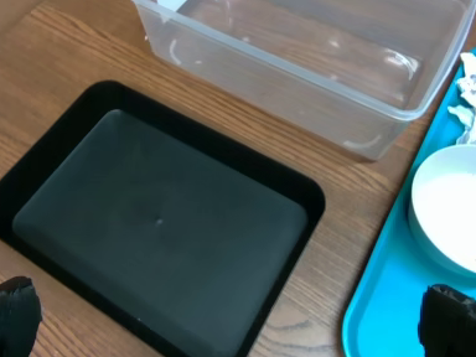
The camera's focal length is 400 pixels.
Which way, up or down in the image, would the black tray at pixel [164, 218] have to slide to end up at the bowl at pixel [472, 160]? up
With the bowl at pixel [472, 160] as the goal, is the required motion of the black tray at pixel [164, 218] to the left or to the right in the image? right
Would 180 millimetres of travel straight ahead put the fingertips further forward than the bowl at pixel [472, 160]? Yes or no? no
